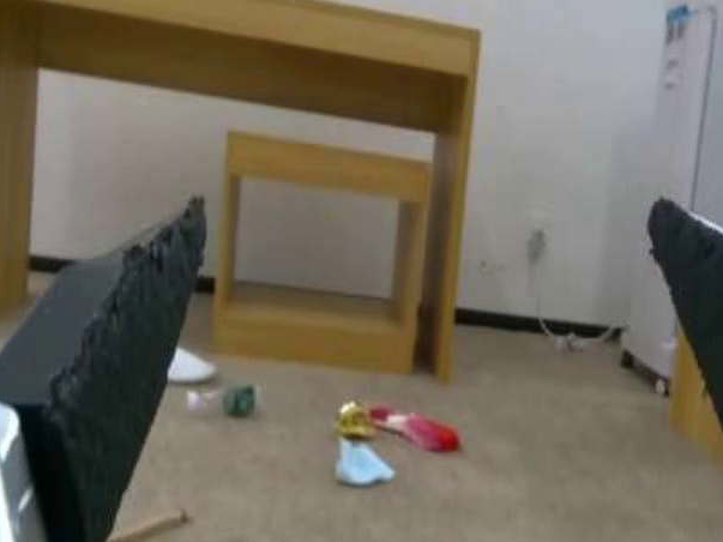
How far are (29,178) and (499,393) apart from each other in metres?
1.529

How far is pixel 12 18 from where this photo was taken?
163.5 centimetres

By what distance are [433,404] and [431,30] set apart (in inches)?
30.15

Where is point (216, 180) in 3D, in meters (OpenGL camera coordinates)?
(-0.544, 0.258, -2.173)

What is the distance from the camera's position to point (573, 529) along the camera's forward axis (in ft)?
3.556

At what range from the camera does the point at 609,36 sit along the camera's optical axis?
2.253 metres

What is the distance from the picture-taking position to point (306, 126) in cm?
221.0

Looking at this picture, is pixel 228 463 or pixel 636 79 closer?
pixel 228 463

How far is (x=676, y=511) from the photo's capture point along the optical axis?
1.195m

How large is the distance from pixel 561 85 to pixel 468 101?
85.5cm

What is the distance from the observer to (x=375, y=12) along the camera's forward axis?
1565 millimetres

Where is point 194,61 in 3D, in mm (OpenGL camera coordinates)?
(-524, 494, -1806)

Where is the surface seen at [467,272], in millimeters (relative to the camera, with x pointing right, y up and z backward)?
(416, -2, -2297)

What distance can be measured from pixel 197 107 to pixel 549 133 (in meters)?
1.367

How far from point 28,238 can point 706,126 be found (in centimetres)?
214.3

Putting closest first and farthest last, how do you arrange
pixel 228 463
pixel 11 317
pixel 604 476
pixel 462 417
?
pixel 228 463
pixel 604 476
pixel 462 417
pixel 11 317

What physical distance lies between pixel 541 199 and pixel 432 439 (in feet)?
4.136

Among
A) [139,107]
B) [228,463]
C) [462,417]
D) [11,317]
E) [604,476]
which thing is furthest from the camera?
[139,107]

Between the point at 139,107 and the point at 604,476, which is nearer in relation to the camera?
the point at 604,476

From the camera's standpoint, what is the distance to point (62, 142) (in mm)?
2107

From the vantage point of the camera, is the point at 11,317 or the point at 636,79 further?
the point at 636,79

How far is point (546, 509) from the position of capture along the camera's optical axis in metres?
1.140

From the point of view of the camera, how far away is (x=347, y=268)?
7.322ft
